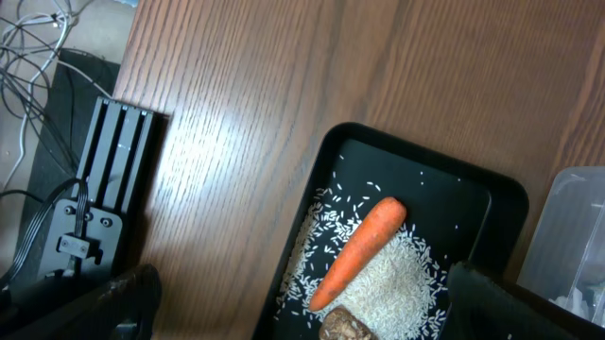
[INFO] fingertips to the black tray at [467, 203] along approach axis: 18 centimetres.
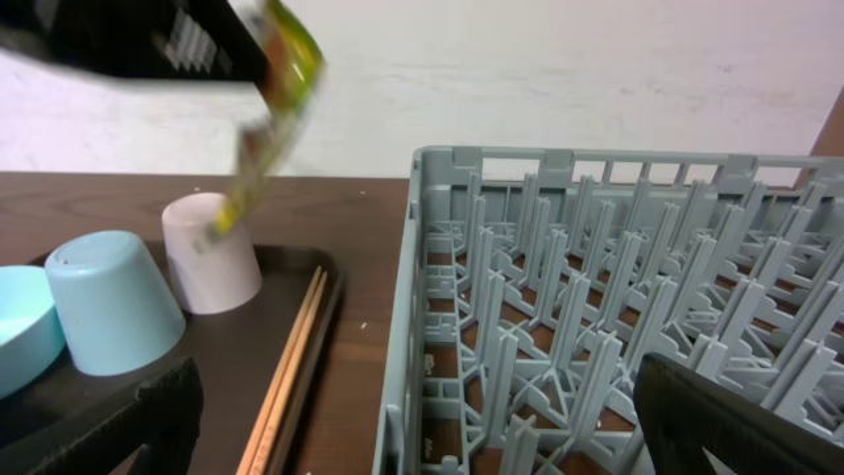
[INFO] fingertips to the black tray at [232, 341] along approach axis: 20 centimetres.
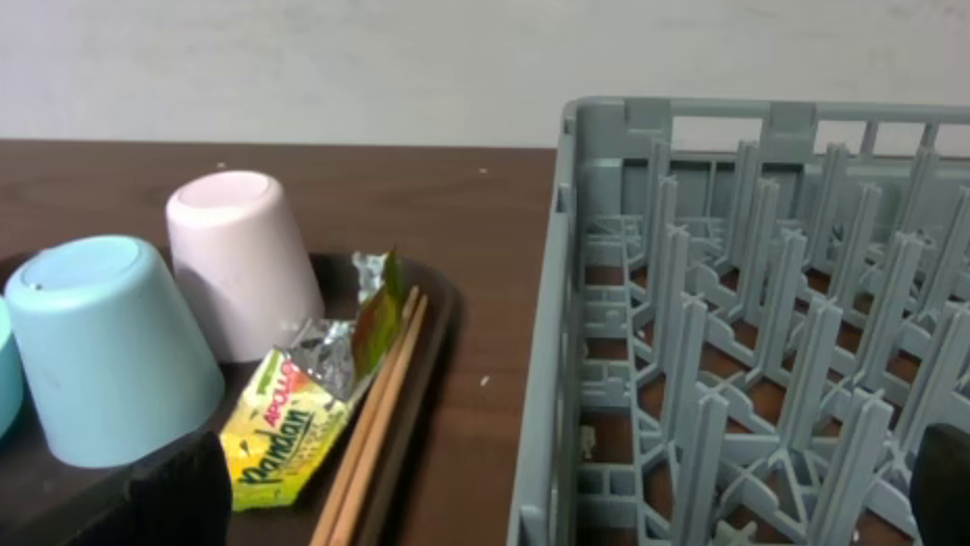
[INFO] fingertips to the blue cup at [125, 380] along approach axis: 16 centimetres.
